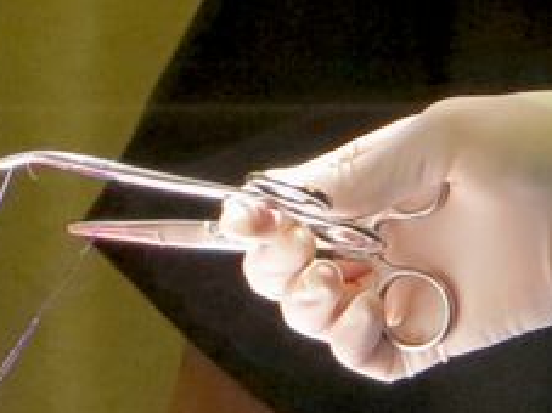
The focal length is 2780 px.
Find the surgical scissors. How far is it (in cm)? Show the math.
Location: (263, 193)
Endpoints: (1, 159), (443, 280)
Apparent span = sqrt((443 - 1)^2 + (280 - 159)^2) = 458 px
Real span ≈ 15.5 cm
Distance from the camera = focal length * real span / apparent span = 2780 * 15.5 / 458 = 94.1 cm
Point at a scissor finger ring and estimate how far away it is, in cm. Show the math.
Location: (441, 295)
Endpoints: (407, 268), (429, 348)
Apparent span = sqrt((429 - 407)^2 + (348 - 268)^2) = 83 px
Real span ≈ 2.9 cm
Distance from the camera = focal length * real span / apparent span = 2780 * 2.9 / 83 = 97.1 cm
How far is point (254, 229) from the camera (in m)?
0.919
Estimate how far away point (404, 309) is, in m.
0.973
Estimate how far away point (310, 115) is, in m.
1.242
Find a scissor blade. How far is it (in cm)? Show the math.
Location: (159, 234)
Endpoints: (66, 227), (241, 244)
Apparent span = sqrt((241 - 66)^2 + (244 - 227)^2) = 176 px
Real span ≈ 6.0 cm
Distance from the camera = focal length * real span / apparent span = 2780 * 6.0 / 176 = 94.8 cm
